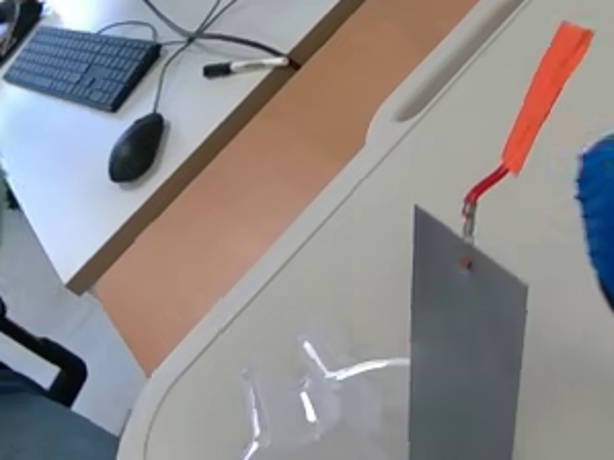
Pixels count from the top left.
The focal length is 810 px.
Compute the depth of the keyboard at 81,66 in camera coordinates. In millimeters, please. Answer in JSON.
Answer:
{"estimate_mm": 1197}
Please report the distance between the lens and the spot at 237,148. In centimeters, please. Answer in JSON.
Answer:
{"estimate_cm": 87.8}
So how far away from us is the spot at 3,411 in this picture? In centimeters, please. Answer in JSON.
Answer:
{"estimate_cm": 111.6}
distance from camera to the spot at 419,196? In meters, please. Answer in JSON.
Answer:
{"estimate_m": 0.368}
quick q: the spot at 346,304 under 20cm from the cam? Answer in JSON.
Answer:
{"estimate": false}
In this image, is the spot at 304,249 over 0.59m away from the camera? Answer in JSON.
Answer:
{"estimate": false}
